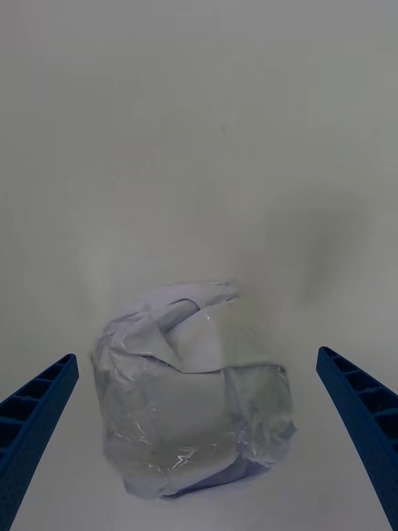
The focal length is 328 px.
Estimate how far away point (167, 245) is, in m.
0.161
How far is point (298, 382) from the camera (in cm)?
16.0
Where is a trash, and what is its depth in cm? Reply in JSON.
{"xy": [193, 398], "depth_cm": 9.4}
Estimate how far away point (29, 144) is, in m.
0.161
